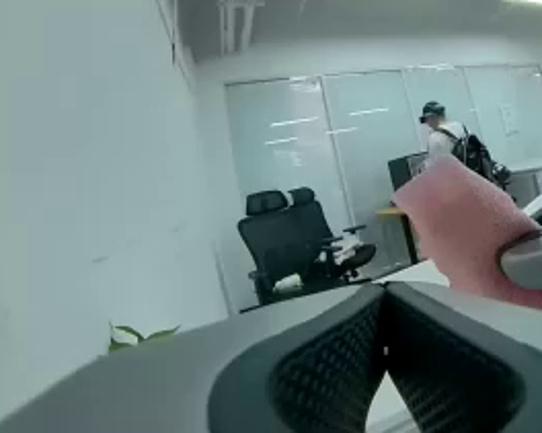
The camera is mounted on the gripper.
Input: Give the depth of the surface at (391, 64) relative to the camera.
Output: roughly 3.33 m
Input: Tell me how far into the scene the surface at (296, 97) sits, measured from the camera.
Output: roughly 3.28 m
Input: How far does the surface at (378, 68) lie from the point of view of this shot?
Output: roughly 3.32 m
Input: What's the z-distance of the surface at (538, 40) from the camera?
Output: roughly 3.54 m
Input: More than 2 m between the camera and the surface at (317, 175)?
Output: yes
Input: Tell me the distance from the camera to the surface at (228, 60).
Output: roughly 3.18 m
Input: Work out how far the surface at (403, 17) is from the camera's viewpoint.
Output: roughly 3.29 m
